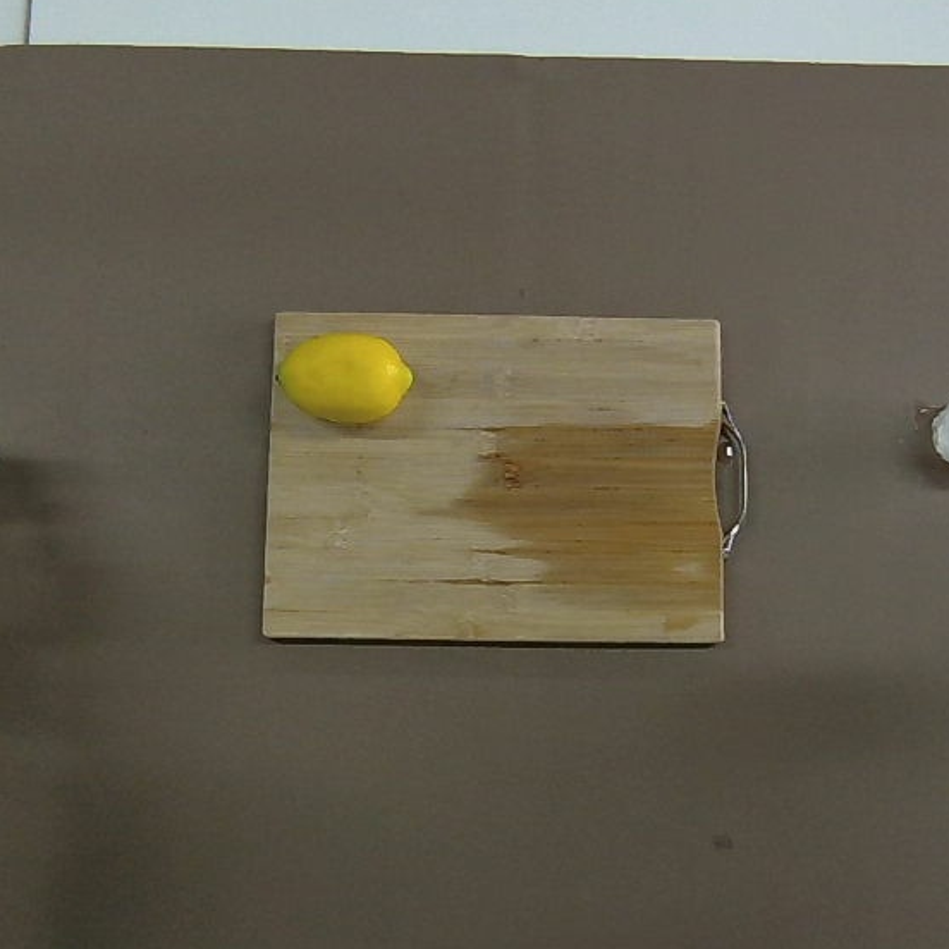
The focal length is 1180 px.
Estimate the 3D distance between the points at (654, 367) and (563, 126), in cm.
21.0
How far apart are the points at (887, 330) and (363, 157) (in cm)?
42.9
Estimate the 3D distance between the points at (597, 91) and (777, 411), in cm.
29.1
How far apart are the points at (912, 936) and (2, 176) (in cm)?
88.8
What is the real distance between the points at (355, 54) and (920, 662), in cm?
64.0
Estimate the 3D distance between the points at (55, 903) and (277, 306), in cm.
46.1
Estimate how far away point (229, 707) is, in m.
0.858
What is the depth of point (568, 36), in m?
0.938
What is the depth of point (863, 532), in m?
0.887
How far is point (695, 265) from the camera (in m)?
0.909
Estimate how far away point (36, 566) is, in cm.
86.6
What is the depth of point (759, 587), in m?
0.877
